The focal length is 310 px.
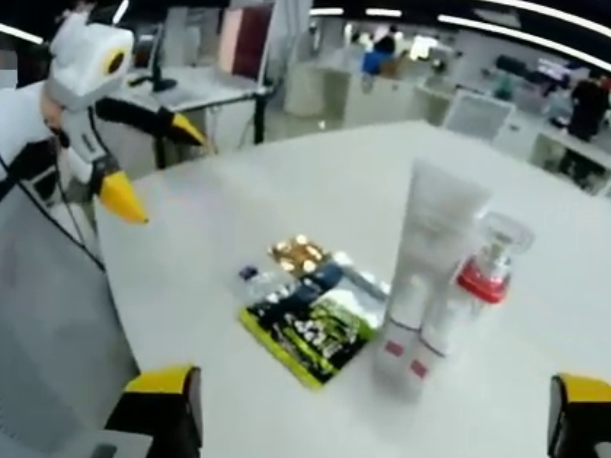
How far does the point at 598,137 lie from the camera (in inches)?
86.38

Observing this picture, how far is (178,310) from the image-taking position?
0.319 metres

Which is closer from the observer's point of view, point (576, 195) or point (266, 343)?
point (266, 343)

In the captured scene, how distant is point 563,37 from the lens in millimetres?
2436

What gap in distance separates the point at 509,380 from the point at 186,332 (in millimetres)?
342

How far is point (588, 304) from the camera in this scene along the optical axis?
1.014 feet

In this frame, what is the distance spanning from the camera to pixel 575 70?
256.9cm

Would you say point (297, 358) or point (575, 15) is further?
point (575, 15)

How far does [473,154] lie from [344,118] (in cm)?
234.6

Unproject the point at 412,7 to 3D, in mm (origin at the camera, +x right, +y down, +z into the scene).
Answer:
(1391, -3331, 3493)

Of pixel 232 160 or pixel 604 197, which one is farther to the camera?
pixel 604 197

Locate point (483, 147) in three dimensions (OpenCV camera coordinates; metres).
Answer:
(0.635, -0.305, 0.949)

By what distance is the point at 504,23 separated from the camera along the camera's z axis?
2.862m

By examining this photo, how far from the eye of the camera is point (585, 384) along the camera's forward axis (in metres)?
0.060

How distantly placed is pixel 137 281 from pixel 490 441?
0.428 m

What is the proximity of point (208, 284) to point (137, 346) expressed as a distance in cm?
11.9

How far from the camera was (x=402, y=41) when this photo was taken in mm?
3796

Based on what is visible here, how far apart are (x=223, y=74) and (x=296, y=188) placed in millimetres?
592

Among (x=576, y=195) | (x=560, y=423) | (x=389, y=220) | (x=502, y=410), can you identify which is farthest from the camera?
(x=576, y=195)

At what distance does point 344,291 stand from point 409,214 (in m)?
0.158

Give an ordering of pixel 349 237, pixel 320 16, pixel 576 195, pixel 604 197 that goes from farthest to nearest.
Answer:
pixel 320 16, pixel 604 197, pixel 576 195, pixel 349 237

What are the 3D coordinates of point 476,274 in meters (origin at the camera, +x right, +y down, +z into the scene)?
(0.117, 0.032, 0.186)

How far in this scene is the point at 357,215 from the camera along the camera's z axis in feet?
1.629
